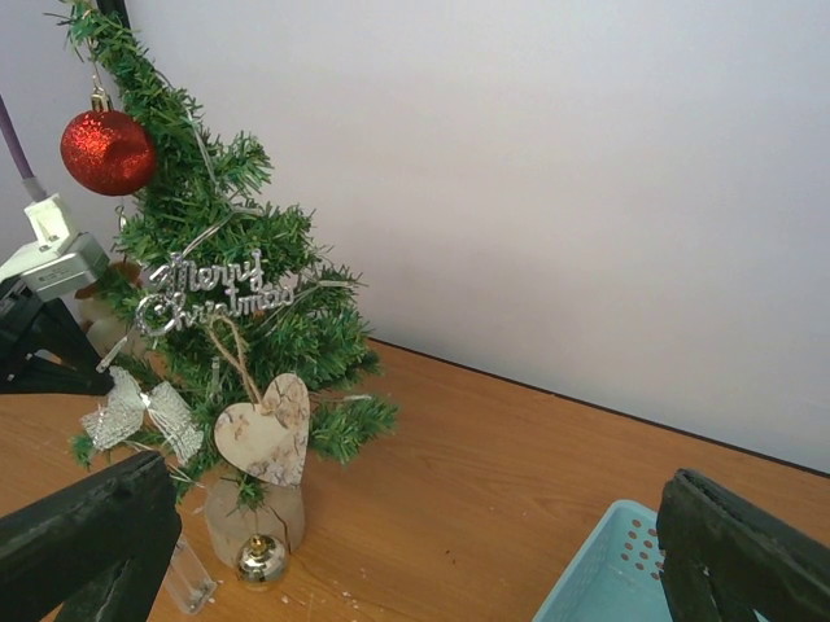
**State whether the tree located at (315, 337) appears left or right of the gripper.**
left

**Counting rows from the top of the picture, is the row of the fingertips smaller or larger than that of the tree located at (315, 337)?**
larger

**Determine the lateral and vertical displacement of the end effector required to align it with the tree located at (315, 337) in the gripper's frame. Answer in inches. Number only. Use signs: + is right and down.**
-3, 4

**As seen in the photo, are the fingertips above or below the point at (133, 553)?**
above

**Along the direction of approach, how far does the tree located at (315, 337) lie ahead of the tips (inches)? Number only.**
10

